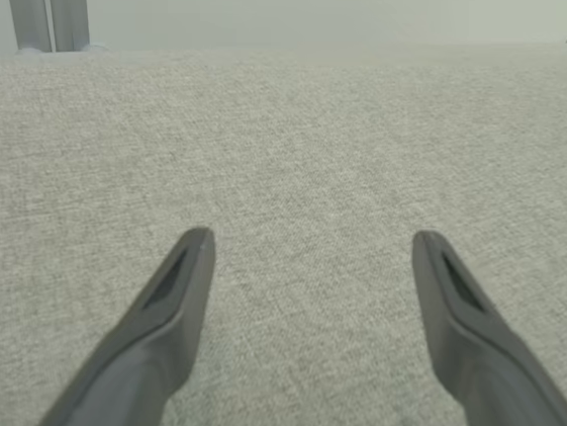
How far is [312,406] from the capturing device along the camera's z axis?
110 millimetres

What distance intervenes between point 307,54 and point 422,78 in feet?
0.244

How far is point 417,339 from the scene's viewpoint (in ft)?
0.422

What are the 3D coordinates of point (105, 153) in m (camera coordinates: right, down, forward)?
(-0.063, -0.021, 0.176)

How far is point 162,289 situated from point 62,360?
4.1 cm

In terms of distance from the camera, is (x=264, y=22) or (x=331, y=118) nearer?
(x=331, y=118)

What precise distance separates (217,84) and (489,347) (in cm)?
19.9

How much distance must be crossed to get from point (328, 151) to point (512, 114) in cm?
12.6

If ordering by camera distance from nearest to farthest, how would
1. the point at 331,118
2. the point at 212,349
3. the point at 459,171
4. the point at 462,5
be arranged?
the point at 212,349
the point at 459,171
the point at 331,118
the point at 462,5

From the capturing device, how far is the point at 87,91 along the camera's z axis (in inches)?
8.61

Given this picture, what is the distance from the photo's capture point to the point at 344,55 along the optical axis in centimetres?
31.8

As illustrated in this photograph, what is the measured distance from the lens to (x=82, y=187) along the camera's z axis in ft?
0.522

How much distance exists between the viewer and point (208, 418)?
0.343ft

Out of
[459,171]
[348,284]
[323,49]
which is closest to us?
[348,284]

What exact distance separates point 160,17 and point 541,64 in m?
0.428

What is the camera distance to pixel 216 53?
29.0 cm

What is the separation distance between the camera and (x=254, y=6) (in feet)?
2.084

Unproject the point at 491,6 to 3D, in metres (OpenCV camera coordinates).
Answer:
(0.357, -0.354, 0.832)

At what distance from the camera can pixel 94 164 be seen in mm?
170

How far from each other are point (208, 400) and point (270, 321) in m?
0.027

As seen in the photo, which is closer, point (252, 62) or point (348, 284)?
point (348, 284)

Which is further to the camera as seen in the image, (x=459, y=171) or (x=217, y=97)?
(x=217, y=97)

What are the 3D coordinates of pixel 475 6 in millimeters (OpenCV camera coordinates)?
(322, -346, 813)
